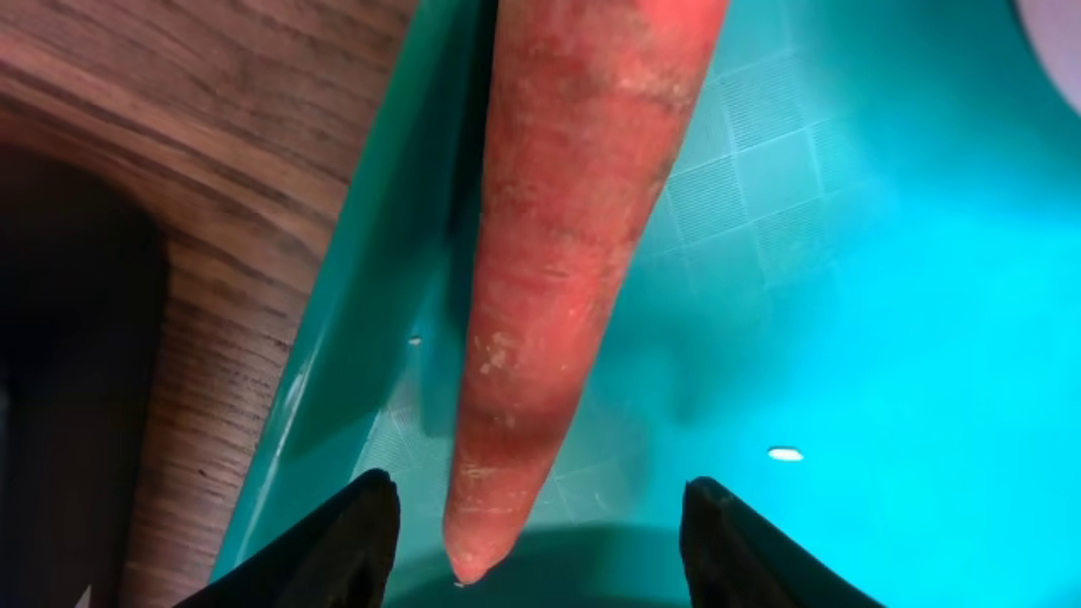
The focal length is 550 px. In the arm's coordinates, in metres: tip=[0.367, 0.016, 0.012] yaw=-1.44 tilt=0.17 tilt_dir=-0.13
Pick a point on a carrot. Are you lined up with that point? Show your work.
Carrot: pixel (602, 59)
Spot straight below the gripper: (538, 500)
Gap right in the image ≈ 0.006 m
Gap up in the image ≈ 0.069 m
Image right, in the arm's axes = (cos(yaw), sin(yaw)) = (cos(-1.44), sin(-1.44)) = (0.130, -0.991)
Image up, in the arm's axes = (-sin(yaw), cos(yaw)) = (0.991, 0.130)
Move = gap right × image right + gap up × image up = 0.006 × (0.130, -0.991) + 0.069 × (0.991, 0.130) = (0.069, 0.003) m
New position = tip + move = (0.367, 0.016) + (0.069, 0.003) = (0.436, 0.019) m
Distance to move = √(0.069² + 0.003²) = 0.069 m
Lined up (within 0.02 m)? 0.069 ≥ 0.02, so no
